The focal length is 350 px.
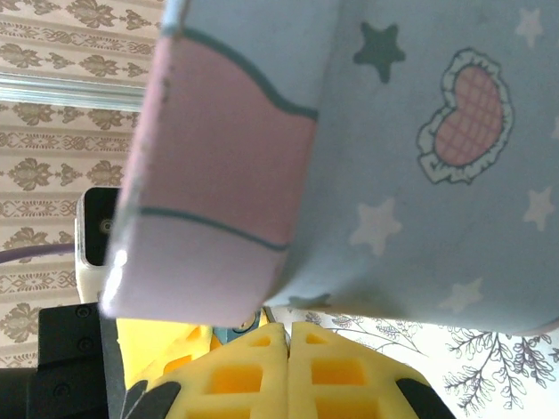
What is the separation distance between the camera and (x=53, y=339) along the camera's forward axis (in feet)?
0.470

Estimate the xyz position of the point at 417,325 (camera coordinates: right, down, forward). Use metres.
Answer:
(0.052, 0.044, 0.131)

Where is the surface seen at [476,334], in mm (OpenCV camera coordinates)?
(62, 39, 108)

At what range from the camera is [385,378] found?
0.208 ft

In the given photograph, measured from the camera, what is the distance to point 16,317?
2.056 ft

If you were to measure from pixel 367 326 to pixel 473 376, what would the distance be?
0.055 m

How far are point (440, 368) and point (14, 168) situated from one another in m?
0.817

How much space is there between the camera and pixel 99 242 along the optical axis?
173 mm

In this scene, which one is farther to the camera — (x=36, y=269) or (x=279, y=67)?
(x=36, y=269)

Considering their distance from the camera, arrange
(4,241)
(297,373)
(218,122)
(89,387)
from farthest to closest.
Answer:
1. (4,241)
2. (89,387)
3. (297,373)
4. (218,122)

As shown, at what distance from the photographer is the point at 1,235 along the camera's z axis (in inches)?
25.50

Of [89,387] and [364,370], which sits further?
[89,387]

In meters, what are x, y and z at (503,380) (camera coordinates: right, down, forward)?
(0.065, 0.050, 0.100)

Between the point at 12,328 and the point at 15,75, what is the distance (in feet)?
1.596

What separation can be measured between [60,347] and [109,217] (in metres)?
0.064

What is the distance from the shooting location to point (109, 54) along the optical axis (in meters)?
0.667

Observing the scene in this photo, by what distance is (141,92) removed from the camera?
0.779 m

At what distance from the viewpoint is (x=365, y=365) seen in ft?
0.226

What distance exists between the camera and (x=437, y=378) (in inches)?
4.81

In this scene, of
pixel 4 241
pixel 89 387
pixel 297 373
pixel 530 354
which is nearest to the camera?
pixel 297 373

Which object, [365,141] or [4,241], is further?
[4,241]

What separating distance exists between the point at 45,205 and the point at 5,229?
7.8cm

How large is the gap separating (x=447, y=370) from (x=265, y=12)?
12.5 cm
